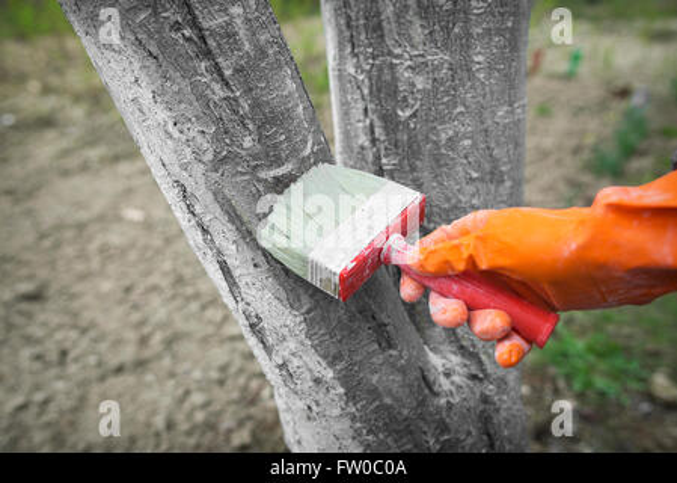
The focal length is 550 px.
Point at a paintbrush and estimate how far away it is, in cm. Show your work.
Pixel: (371, 237)
Opposite edges: (278, 201), (555, 322)
Span in the image = sqrt((555 - 278)^2 + (322 - 201)^2) = 302 px
Actual span: about 22.3 cm
Depth = focal length * actual span / span in the image = 550 * 22.3 / 302 = 40.6 cm
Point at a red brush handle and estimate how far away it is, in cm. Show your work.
Pixel: (492, 298)
Opposite edges: (401, 264), (554, 328)
Span in the image = sqrt((554 - 401)^2 + (328 - 264)^2) = 166 px
Actual span: about 12.9 cm
Depth = focal length * actual span / span in the image = 550 * 12.9 / 166 = 42.7 cm
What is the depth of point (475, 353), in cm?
56.7
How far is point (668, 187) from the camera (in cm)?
36.8
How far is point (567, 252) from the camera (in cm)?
38.4
